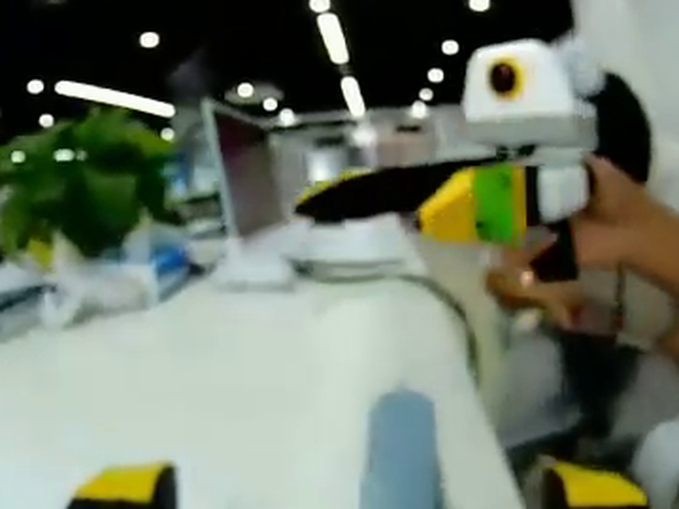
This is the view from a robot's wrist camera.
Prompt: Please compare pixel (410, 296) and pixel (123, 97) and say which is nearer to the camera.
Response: pixel (410, 296)

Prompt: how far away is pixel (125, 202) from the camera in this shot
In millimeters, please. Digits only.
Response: 438

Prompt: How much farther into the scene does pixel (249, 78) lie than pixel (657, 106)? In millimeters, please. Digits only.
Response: 3623

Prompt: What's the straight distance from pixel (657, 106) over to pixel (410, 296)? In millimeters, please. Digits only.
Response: 2176

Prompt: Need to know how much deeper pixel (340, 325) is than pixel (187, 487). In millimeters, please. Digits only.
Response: 199

